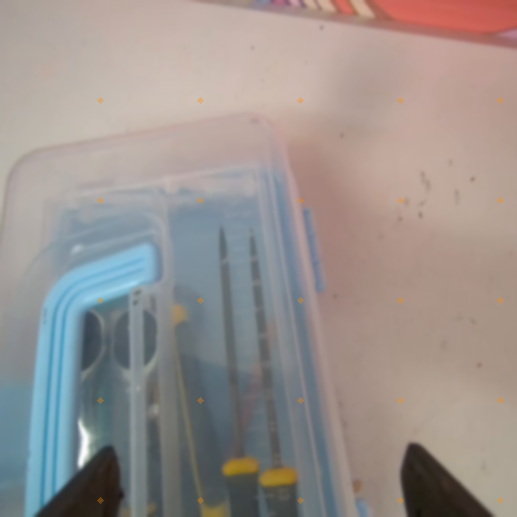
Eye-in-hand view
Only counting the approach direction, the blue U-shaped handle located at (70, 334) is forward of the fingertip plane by 2.2 inches.
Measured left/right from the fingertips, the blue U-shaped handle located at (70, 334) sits 3.0 inches to the left.
